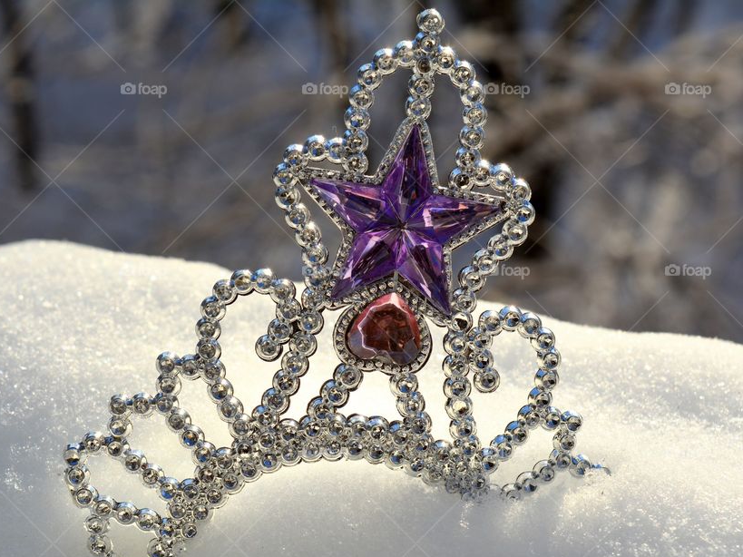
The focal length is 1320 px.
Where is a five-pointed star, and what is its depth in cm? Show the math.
Location: (401, 226)
Opposite edges: (314, 179), (448, 280)
Apparent size = √((448 - 314)² + (280 - 179)²) = 168 px
Real size ≈ 3.1 cm
Distance = focal length · real size / apparent size = 1320 · 3.1 / 168 = 24.4 cm
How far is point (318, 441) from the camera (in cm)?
24.2
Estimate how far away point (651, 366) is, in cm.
25.7
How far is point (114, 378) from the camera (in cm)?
25.3
